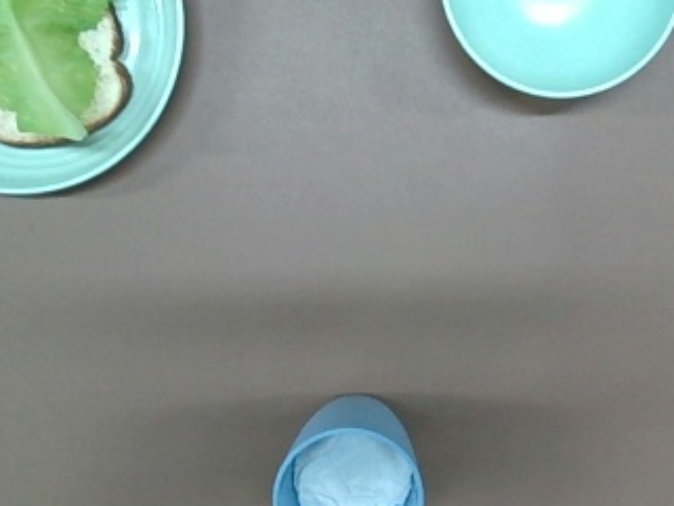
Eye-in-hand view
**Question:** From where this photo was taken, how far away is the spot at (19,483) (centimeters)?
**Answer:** 54.4 cm

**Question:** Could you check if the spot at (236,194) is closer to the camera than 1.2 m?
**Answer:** Yes

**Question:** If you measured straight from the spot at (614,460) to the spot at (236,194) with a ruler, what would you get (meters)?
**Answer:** 0.300 m

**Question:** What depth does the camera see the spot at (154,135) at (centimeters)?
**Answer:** 51.1 cm

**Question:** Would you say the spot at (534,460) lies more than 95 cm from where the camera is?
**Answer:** No

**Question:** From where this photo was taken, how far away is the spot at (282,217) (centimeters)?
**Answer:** 51.2 cm

